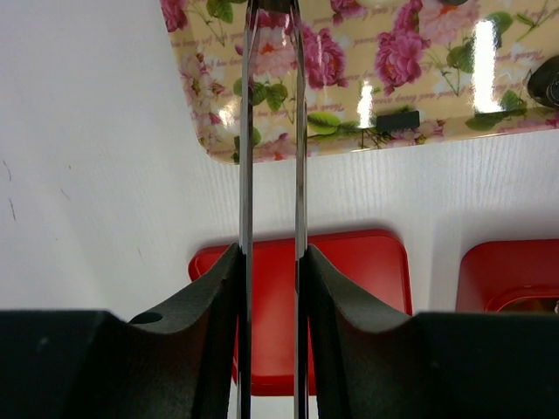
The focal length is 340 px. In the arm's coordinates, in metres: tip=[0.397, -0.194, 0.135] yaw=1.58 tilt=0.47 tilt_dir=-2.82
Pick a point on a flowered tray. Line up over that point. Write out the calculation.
Flowered tray: at (457, 65)
Going straight down, the gripper lands at: (298, 170)
Gap right in the picture ≈ 0.095 m
Gap up in the picture ≈ 0.075 m
Picture right, in the arm's axes = (cos(yaw), sin(yaw)) = (cos(1.58), sin(1.58)) = (-0.009, 1.000)
Picture up, in the arm's axes = (-sin(yaw), cos(yaw)) = (-1.000, -0.009)
Move = gap right × picture right + gap up × picture up = 0.095 × (-0.009, 1.000) + 0.075 × (-1.000, -0.009) = (-0.076, 0.094) m
Goal = tip + move = (0.397, -0.194) + (-0.076, 0.094) = (0.321, -0.100) m
Length of the move = √((-0.076)² + 0.094²) = 0.121 m
Already lined up (within 0.02 m)? 0.121 ≥ 0.02, so no
